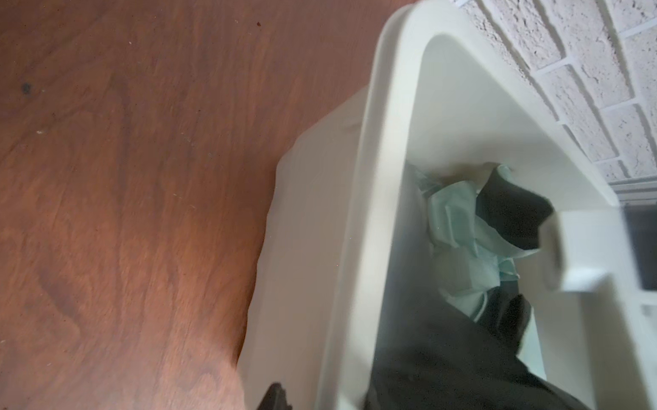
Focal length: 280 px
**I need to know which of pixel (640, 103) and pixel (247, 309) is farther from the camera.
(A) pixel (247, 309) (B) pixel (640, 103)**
B

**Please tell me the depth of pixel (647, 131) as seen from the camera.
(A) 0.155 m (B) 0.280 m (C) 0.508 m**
C

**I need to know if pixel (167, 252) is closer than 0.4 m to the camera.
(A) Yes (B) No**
A

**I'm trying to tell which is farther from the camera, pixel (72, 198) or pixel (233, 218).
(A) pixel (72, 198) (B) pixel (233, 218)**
B

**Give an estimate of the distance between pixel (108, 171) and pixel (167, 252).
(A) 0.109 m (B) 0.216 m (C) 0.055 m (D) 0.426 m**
C

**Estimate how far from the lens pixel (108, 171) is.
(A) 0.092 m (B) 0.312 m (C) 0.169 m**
C

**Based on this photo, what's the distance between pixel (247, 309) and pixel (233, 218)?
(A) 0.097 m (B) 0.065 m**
B

